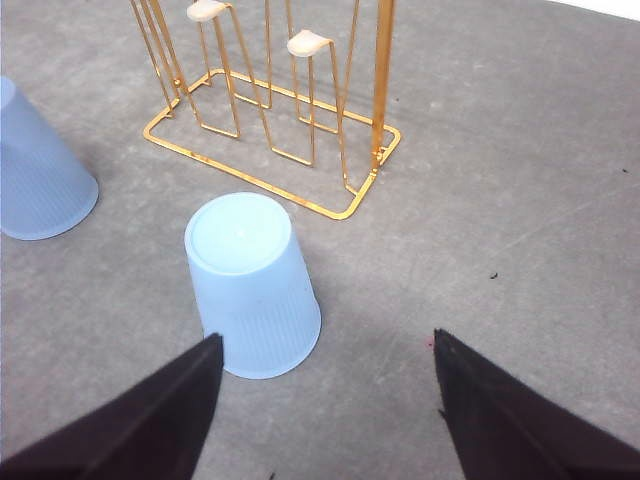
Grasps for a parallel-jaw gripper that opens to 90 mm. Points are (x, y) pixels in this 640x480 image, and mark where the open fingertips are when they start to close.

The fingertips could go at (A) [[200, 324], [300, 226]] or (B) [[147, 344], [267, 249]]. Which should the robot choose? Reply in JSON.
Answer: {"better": "A", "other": "finger_hits_object"}

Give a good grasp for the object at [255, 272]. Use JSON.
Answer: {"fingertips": [[177, 295], [316, 255]]}

